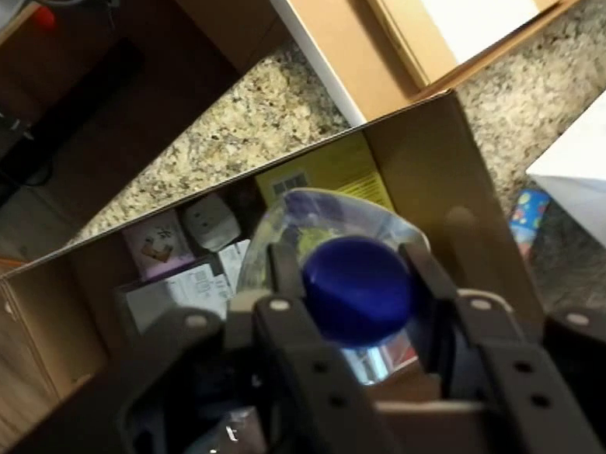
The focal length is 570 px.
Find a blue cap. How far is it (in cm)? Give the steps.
Location: (356, 277)
Endpoints: (351, 236), (365, 347)
Apparent size = √((365 − 351)² + (347 − 236)²) = 112 px
Physical size ≈ 3.0 cm
Depth = focal length × physical size / apparent size = 570 × 3.0 / 112 = 15.3 cm
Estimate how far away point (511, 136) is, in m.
0.751
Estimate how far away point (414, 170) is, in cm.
59.0
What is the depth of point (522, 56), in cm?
75.0
